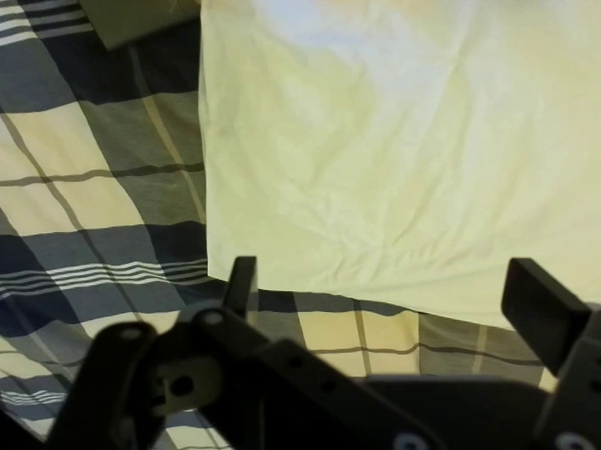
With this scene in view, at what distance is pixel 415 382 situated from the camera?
0.312 feet

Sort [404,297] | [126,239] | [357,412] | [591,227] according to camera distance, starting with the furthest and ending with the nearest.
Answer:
[126,239], [404,297], [591,227], [357,412]

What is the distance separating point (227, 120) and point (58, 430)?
1.024ft

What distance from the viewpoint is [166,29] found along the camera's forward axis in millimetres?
367

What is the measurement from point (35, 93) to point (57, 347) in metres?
0.424

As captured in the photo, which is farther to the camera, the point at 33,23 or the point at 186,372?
the point at 33,23

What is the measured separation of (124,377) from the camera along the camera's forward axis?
9.2 cm

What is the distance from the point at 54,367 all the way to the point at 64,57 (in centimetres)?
54.3

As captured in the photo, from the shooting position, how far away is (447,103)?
308 mm

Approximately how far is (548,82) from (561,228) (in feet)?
0.399

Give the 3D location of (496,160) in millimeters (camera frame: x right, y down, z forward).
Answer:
(143, -47, 340)

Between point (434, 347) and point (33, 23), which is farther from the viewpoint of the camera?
point (434, 347)

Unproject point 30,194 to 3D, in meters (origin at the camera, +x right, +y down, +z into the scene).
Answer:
(-0.298, -0.034, 0.502)

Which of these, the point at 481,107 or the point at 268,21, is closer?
the point at 268,21

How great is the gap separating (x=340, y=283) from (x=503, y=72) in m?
0.249

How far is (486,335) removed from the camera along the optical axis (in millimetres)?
589

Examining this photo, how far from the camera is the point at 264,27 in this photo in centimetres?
28.8

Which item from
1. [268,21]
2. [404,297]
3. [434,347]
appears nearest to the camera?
[268,21]

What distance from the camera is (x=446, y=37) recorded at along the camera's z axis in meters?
0.293

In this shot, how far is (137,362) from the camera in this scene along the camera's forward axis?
97mm

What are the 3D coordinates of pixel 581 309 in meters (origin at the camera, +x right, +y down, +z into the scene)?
(0.076, 0.023, 0.126)

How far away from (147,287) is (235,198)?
0.820 feet

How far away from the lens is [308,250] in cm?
44.2
